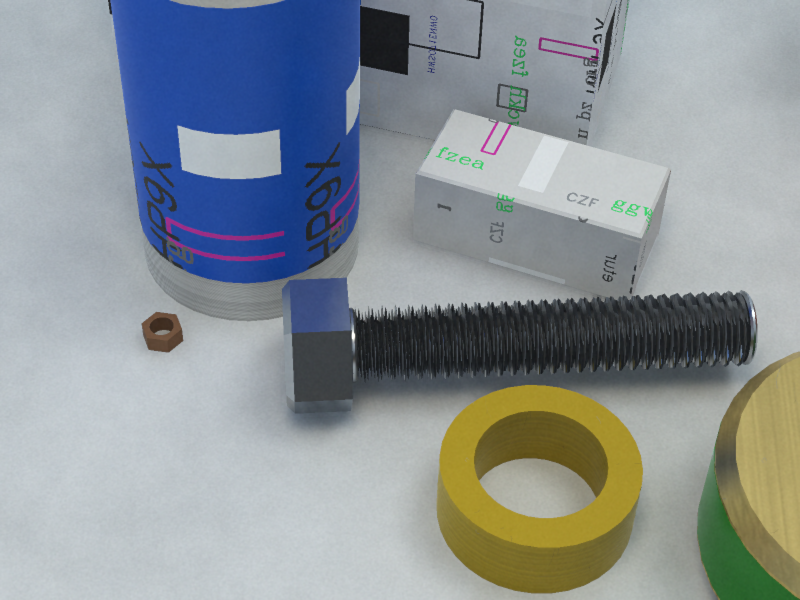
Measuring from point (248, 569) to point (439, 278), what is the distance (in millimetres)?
108

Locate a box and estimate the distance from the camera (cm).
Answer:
[539, 204], 43.4 cm

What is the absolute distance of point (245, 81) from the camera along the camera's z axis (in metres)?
0.38

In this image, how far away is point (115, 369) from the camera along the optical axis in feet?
1.40

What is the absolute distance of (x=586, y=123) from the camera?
46.9 centimetres

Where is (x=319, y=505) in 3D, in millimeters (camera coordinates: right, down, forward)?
(-20, 51, 398)

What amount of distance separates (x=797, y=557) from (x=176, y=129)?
176 mm

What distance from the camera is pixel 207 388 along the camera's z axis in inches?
16.64

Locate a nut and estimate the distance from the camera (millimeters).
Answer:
(162, 324), 435 millimeters

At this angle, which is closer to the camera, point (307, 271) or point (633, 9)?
point (307, 271)

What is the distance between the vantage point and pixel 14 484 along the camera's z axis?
1.313 ft

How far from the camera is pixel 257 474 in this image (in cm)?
40.4

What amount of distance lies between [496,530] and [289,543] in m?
0.05

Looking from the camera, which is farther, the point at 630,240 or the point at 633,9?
the point at 633,9

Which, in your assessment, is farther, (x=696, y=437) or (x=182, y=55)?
(x=696, y=437)

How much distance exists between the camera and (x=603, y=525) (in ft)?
1.22

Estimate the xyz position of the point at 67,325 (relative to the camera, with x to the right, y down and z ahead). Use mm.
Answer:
(-90, 7, 437)

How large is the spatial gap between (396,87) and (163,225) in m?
0.09

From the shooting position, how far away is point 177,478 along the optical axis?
1.321 feet
